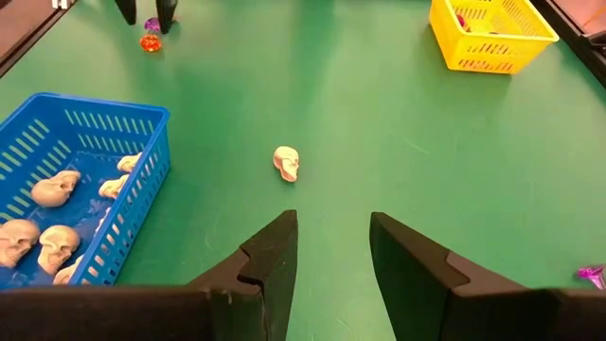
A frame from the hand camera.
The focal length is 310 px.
How deep is the cream skull seen at <287, 162> relative to the fingertips, in the gripper's pointing direction, in inches? Roughly is fine.
6 inches

Need the left-right offset of the cream skull seen at <287, 162> wrt the fingertips. Give it in inches. Roughly is fine.
1 inch left

